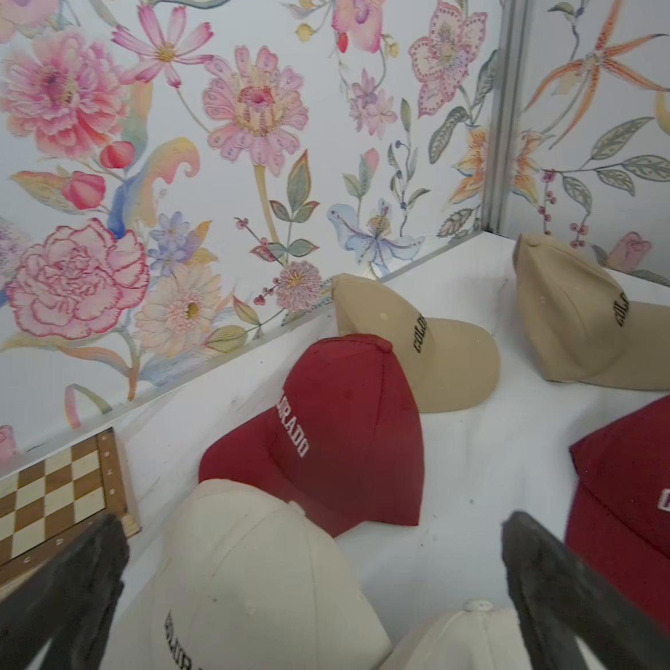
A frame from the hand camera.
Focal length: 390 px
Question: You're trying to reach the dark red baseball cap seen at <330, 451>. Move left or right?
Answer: Right.

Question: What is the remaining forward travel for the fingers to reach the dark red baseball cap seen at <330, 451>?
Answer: 18.3 centimetres.

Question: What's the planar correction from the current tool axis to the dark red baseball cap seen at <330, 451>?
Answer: Right 1.3 centimetres, down 15.6 centimetres.

